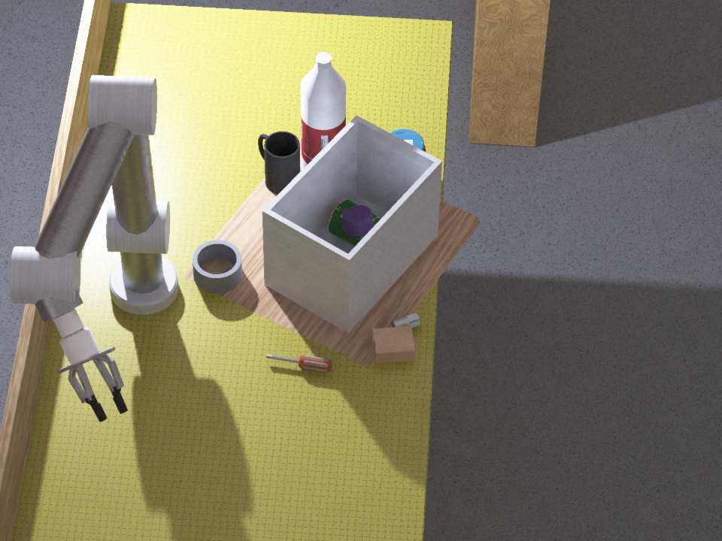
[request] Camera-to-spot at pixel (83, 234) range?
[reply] Roughly 411 cm.
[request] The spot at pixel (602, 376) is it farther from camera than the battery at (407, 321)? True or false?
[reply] True.
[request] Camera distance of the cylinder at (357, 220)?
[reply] Roughly 455 cm.
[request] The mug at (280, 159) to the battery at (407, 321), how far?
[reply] Roughly 42 cm.
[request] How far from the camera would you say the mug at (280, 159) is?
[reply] Roughly 467 cm.
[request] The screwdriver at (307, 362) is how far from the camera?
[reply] Roughly 446 cm.
